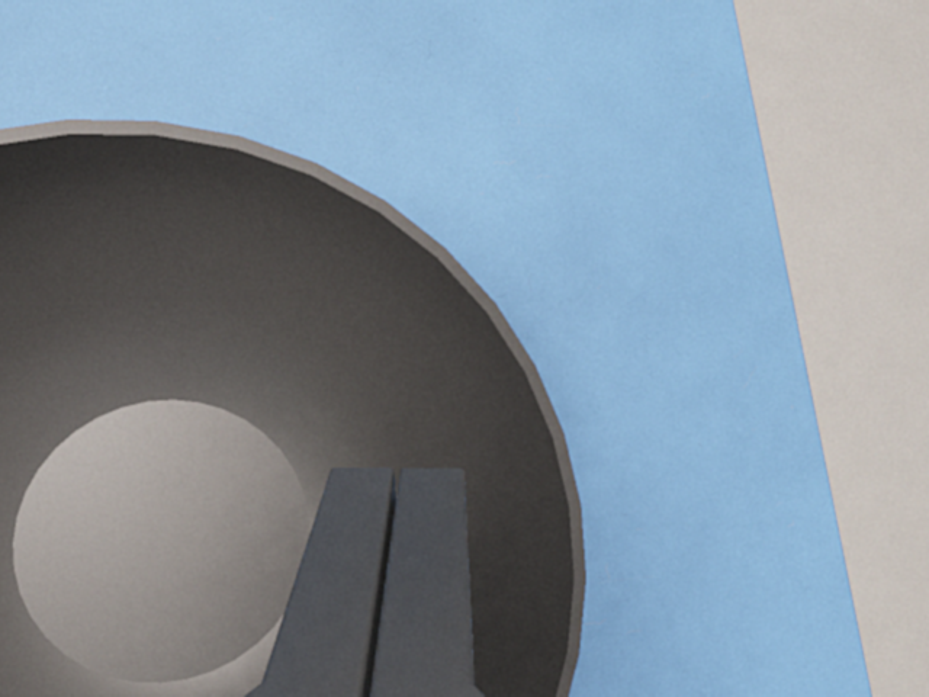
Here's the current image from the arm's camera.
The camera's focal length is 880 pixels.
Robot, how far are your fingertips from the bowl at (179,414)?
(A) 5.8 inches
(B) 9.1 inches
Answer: (A) 5.8 inches
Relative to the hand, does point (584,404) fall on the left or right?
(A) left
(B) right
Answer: (B) right
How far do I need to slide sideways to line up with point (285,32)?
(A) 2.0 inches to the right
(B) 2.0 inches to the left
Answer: (B) 2.0 inches to the left
